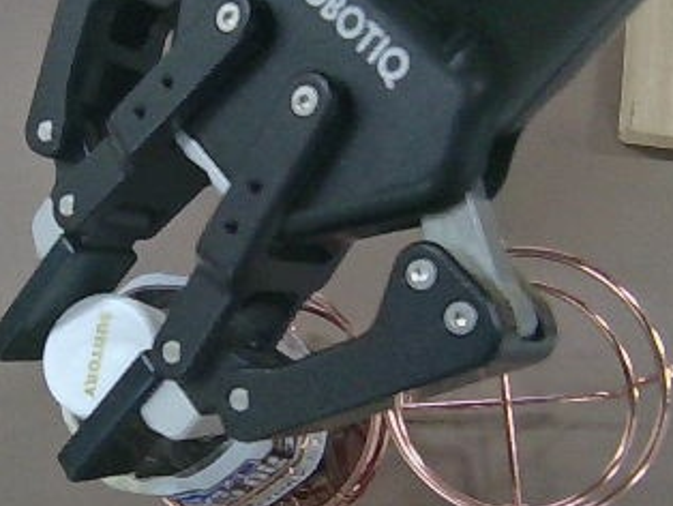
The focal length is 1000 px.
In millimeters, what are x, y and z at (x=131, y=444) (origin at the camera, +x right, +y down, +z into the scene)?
(-46, 43, 219)

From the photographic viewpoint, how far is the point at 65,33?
213mm

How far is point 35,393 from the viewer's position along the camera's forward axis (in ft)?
1.47

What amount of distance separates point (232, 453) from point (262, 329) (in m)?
0.06

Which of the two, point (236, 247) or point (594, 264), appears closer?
point (236, 247)

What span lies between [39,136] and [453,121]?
0.10m

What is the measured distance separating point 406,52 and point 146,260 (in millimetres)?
307

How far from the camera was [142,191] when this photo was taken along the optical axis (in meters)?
0.21

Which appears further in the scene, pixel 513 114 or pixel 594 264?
pixel 594 264

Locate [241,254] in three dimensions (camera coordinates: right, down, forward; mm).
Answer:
(-18, 0, 185)

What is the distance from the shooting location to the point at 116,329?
21.9 cm

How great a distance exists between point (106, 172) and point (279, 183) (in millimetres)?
48

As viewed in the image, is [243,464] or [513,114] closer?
[513,114]

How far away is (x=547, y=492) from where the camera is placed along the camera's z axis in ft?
1.45

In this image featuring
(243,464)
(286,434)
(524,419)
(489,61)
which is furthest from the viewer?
(524,419)

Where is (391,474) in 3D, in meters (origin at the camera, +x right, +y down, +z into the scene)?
(0.024, 0.097, 0.441)

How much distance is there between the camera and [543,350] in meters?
0.18

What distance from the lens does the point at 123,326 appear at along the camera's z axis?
219mm

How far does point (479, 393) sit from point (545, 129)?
0.13 metres

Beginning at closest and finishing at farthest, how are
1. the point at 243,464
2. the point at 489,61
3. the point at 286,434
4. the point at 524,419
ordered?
the point at 489,61
the point at 286,434
the point at 243,464
the point at 524,419

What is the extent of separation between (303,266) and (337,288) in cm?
26.1

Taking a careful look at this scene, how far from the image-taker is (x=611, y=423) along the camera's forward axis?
448mm

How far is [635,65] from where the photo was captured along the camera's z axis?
0.47m
